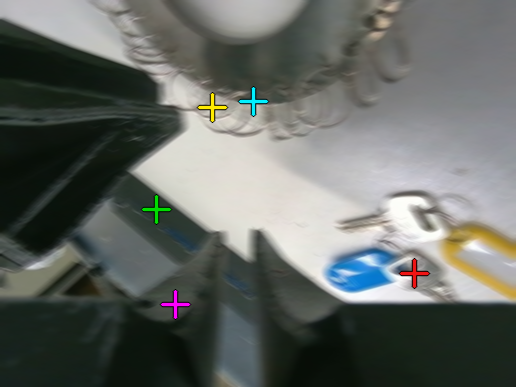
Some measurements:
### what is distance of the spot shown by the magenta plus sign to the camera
7.1 cm or so.

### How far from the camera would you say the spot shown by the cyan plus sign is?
Roughly 15.9 cm from the viewpoint.

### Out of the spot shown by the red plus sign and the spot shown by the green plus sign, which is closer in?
It's the spot shown by the red plus sign.

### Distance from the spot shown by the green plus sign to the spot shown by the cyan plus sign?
Best guess: 20.4 cm.

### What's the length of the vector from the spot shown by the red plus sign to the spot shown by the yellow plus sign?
Somewhere around 13.4 cm.

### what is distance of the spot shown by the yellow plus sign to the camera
18.5 cm or so.

